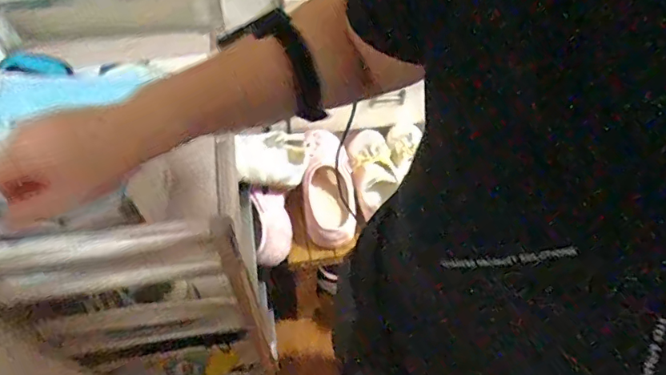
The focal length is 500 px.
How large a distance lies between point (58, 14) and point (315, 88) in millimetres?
543

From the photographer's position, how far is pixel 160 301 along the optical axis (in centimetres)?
73.3

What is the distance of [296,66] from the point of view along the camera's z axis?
1.429 ft

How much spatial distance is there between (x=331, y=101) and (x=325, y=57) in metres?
0.040

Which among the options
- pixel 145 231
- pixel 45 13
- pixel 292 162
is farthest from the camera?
pixel 292 162

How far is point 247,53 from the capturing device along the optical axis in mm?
419

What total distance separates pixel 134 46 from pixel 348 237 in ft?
1.715

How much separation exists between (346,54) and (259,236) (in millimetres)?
613

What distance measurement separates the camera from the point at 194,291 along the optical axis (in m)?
0.747

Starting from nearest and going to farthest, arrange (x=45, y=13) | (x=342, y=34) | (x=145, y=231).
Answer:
(x=342, y=34)
(x=145, y=231)
(x=45, y=13)

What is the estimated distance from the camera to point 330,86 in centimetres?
44.7

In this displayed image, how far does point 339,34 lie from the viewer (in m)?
0.429

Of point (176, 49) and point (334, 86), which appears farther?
point (176, 49)

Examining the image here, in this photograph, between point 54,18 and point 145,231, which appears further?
point 54,18

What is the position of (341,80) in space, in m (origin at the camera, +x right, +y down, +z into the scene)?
(0.007, -0.095, 0.447)

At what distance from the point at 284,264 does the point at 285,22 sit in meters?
0.682

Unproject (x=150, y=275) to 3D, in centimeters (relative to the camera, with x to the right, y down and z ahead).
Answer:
(-22.2, 10.7, 61.0)

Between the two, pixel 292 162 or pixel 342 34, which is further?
pixel 292 162

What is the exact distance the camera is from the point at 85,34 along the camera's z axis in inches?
32.49

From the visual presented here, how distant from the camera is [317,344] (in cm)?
129.2

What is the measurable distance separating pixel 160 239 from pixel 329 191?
1.609ft

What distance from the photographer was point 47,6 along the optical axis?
2.437ft

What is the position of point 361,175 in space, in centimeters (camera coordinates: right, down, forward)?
(5.7, -2.5, 100.9)
